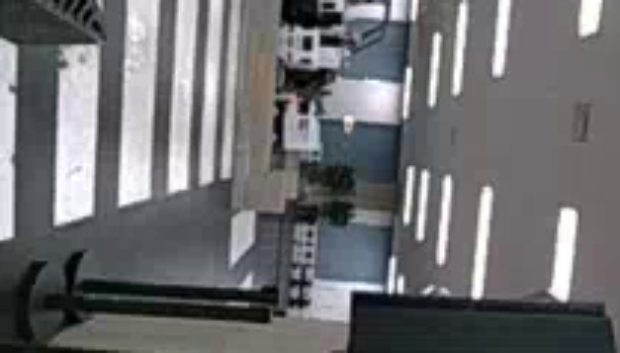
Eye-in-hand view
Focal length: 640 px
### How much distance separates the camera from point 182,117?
I'd say 446 centimeters.

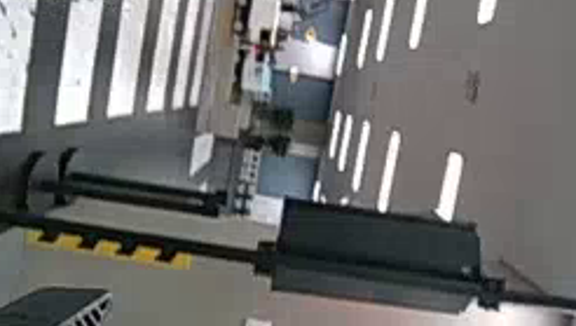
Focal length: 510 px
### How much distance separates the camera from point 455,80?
I'd say 491 centimeters.

